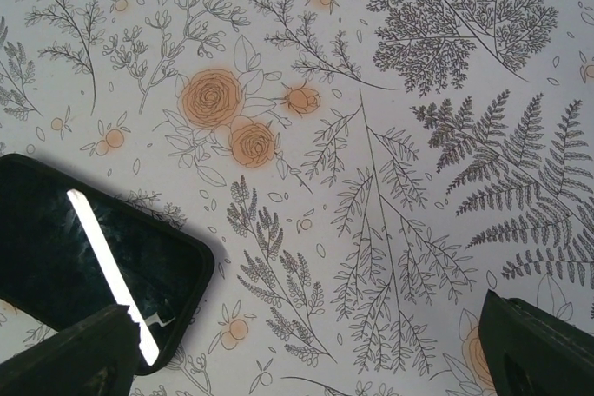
Measured left/right from the fingertips, the phone sits 6 inches left.
The left/right displacement of the black case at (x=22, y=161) relative to the tool tip is 7 inches left.
The black case is at a depth of 9 inches.
